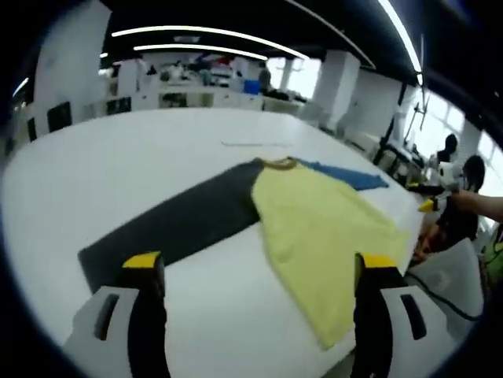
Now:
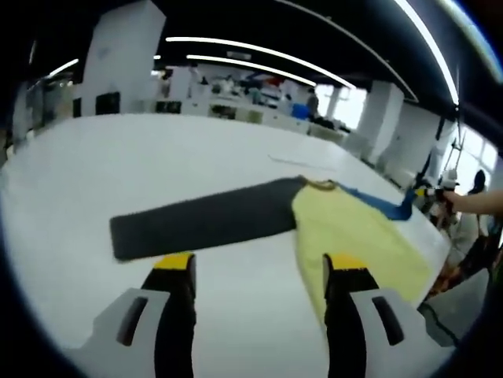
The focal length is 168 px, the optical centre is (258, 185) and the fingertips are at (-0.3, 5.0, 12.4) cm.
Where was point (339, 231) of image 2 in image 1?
[305, 213]
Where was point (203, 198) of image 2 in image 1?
[164, 203]
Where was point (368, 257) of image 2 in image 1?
[342, 234]
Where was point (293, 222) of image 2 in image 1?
[256, 212]
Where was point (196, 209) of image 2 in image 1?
[159, 218]
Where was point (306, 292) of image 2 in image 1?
[281, 286]
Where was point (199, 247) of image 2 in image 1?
[168, 260]
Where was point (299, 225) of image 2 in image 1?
[262, 213]
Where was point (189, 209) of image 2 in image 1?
[154, 219]
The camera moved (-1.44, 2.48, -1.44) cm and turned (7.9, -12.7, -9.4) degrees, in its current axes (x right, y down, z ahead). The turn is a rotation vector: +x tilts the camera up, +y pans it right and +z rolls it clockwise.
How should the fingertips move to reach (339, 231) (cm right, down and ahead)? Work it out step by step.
Match in image 1: (305, 213)
Lens distortion: too large to triangulate
Estimated depth ~ 30.0 cm
Right of the camera ~ 16.3 cm
Down from the camera ~ 9.4 cm
From the fingertips = (right, down, depth) - fingertips = (16.3, 9.4, 30.0) - (-0.3, 5.0, 12.4) = (16.6, 4.4, 17.6) cm
Would the fingertips close on that exact spot? no
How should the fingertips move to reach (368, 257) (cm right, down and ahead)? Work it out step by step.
Match in image 1: (342, 234)
Lens distortion: too large to triangulate
Estimated depth ~ 24.9 cm
Right of the camera ~ 21.4 cm
Down from the camera ~ 13.9 cm
From the fingertips = (right, down, depth) - fingertips = (21.4, 13.9, 24.9) - (-0.3, 5.0, 12.4) = (21.7, 8.9, 12.5) cm
Would the fingertips close on that exact spot? no
